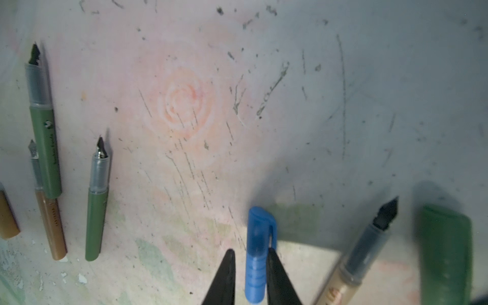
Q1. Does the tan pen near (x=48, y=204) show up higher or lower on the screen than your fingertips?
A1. The tan pen near (x=48, y=204) is higher in the frame.

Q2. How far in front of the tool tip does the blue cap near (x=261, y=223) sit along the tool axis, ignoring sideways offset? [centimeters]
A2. Roughly 1 centimeter ahead of the tips.

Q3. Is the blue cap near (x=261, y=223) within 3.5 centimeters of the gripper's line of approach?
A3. Yes.

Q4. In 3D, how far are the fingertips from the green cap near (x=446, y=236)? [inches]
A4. It measures 3 inches.

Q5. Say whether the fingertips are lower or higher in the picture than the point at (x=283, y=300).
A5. In the picture, the fingertips appear higher than the point at (x=283, y=300).

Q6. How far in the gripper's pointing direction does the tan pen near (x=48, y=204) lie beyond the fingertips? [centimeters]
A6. Around 7 centimeters to go.

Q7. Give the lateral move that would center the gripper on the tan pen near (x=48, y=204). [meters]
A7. 0.19 meters to the left, approximately.

